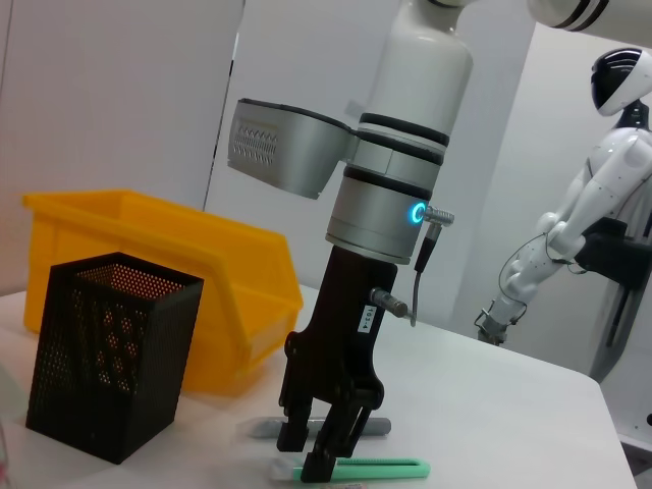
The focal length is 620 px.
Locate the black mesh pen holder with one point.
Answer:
[113, 357]

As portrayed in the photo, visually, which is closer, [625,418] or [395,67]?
[395,67]

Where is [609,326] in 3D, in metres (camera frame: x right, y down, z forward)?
(0.922, 0.252, 1.991)

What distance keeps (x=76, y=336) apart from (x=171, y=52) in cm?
48.0

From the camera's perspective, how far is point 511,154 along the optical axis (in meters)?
2.42

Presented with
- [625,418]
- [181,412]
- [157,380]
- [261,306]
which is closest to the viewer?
[157,380]

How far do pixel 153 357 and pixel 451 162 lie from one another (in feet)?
1.88

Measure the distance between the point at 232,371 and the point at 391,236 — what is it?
0.638 ft

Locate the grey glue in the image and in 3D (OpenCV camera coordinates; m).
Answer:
(377, 424), at (0.047, 0.142, 0.499)

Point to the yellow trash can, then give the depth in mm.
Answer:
[229,295], 471 mm

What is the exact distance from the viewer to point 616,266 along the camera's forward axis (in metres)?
1.92

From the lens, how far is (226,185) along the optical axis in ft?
3.07

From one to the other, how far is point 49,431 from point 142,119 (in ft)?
1.45

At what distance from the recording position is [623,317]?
196.1 centimetres

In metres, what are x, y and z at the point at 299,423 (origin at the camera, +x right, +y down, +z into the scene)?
(-0.013, 0.117, 0.413)

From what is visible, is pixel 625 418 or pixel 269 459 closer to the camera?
pixel 269 459

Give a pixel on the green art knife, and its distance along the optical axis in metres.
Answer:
[372, 472], 0.434 metres

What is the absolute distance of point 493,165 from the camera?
838 millimetres

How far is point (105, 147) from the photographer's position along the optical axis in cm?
69.9

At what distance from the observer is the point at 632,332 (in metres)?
1.95

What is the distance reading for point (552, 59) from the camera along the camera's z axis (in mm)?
2336
